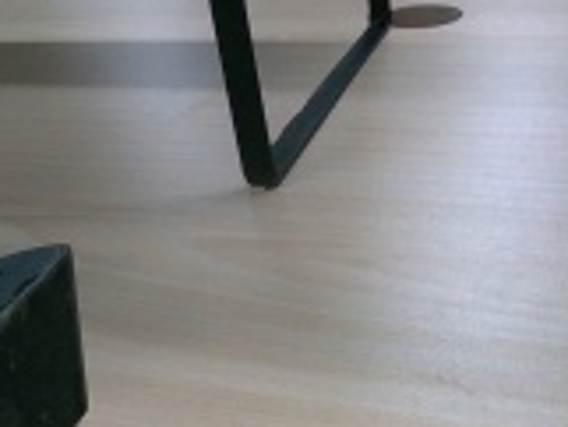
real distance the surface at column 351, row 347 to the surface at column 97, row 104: 28.9 centimetres.
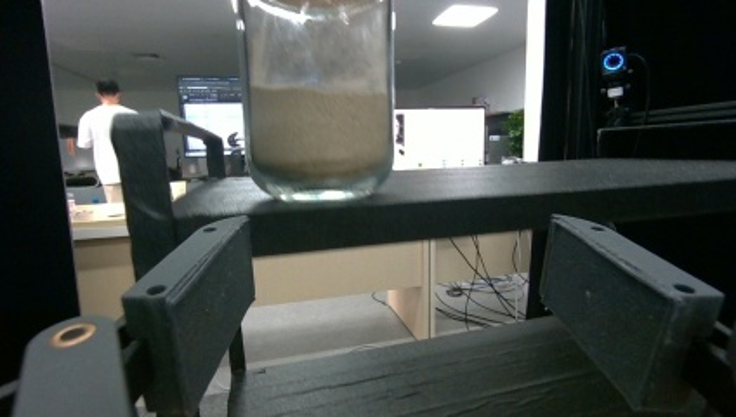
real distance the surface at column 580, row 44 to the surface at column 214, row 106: 314.9 centimetres.
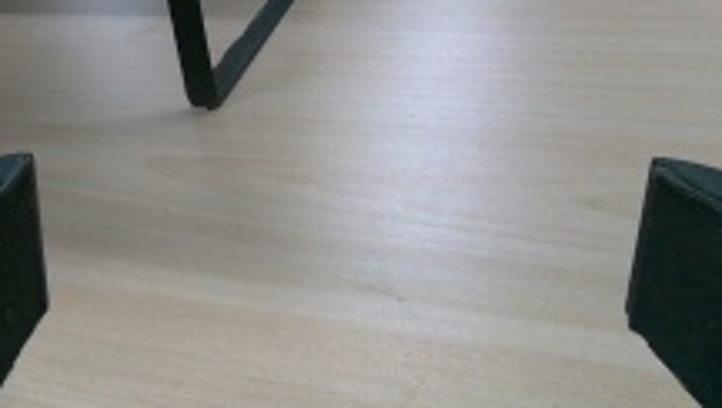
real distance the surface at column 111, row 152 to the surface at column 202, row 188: 5.8 centimetres.
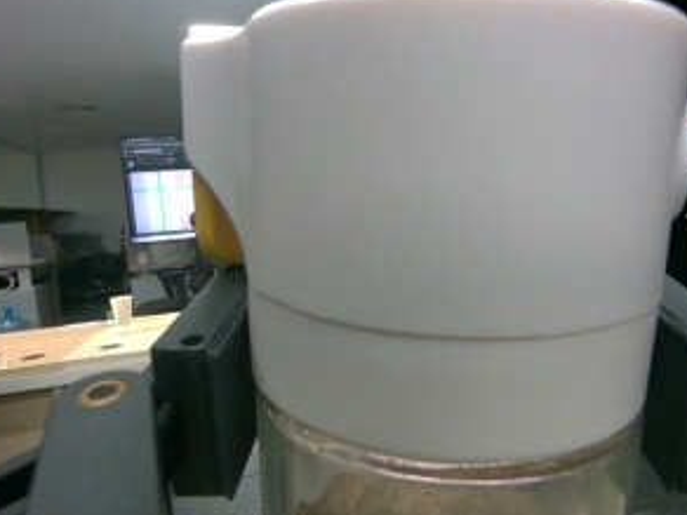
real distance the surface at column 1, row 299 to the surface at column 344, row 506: 404.1 centimetres.
